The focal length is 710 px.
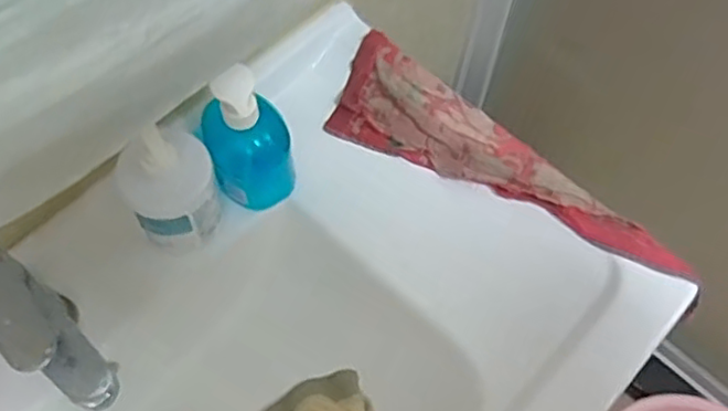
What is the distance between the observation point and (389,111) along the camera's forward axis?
0.738 metres

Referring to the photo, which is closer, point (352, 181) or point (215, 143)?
point (215, 143)

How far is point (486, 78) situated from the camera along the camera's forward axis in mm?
1080

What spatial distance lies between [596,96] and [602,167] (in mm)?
139

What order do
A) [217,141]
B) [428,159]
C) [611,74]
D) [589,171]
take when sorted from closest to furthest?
1. [217,141]
2. [428,159]
3. [611,74]
4. [589,171]

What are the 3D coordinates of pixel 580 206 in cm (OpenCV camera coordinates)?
(20.7, 0.1, 67.6)

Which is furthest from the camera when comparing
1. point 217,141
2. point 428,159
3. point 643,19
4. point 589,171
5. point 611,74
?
point 589,171

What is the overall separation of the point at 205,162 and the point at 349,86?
0.202m

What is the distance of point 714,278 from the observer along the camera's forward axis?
1.200 meters

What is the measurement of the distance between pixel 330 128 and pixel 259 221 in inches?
4.99

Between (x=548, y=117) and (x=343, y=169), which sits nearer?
(x=343, y=169)

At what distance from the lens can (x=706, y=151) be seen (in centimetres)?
107.1

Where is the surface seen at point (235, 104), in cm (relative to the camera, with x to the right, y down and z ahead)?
(-10.4, -8.2, 57.3)

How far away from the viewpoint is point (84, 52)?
0.321 meters

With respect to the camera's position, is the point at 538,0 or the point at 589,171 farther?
the point at 589,171

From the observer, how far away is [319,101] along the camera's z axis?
2.460 ft

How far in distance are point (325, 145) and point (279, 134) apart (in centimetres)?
9.0

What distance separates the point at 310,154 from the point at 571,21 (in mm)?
501

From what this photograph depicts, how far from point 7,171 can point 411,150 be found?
0.454 meters

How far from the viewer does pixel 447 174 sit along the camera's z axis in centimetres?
71.6

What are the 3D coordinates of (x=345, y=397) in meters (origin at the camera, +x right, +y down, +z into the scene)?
(-0.013, 0.135, 0.498)

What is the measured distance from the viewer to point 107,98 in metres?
0.344

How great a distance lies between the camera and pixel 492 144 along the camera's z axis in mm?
713
